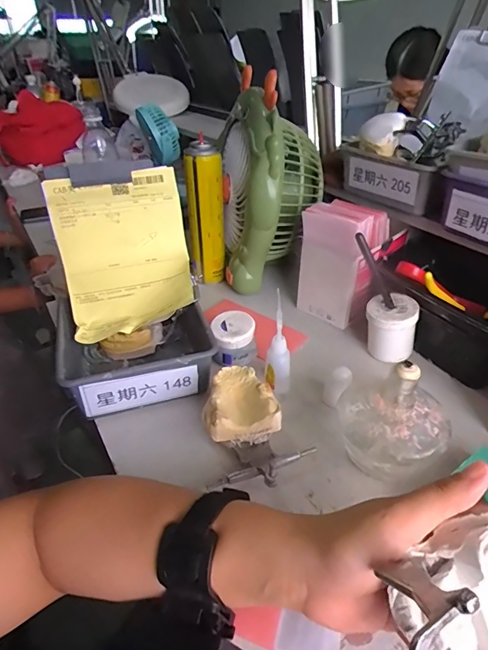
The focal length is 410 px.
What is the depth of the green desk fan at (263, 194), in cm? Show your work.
Edges: (244, 67), (259, 290)
True span ≈ 32.0 cm
Span in the image = √((259 − 244)² + (290 − 67)²) = 224 px
Depth = focal length × true span / span in the image = 410 × 32.0 / 224 = 58.6 cm
